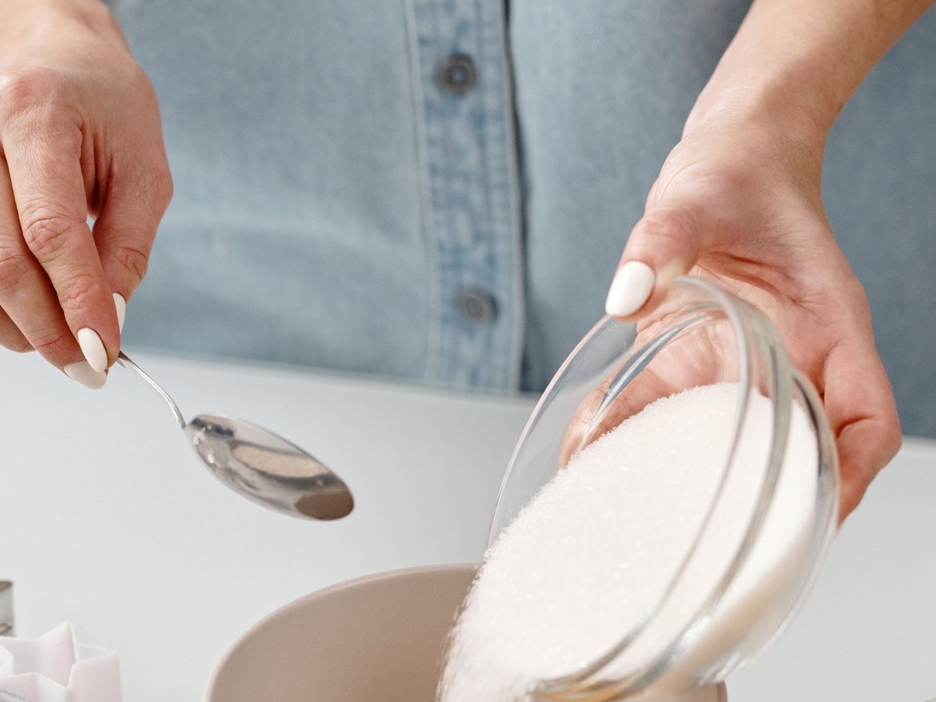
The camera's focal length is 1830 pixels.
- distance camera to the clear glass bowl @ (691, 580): 17.7 inches
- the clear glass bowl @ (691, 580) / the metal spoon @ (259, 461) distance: 9.4 inches
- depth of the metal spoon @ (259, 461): 25.5 inches
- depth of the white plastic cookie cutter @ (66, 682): 22.4 inches
